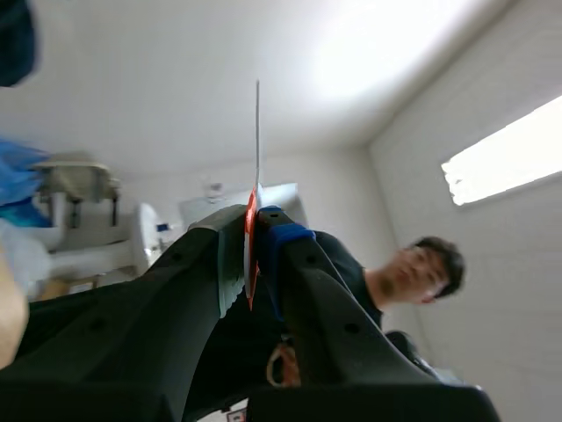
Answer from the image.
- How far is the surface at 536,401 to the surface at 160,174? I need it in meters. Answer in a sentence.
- distance from the surface at 536,401 to the surface at 160,174 is roughly 2.570 meters
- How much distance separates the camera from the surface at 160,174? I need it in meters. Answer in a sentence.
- In this image, the depth of the surface at 160,174 is roughly 2.395 meters.
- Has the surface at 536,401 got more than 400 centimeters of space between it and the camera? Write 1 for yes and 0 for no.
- 0
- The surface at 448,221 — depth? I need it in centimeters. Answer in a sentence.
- Relative to the camera, the surface at 448,221 sits at a depth of 206.4 centimeters.
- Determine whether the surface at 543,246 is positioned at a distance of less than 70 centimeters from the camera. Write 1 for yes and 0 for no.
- 0
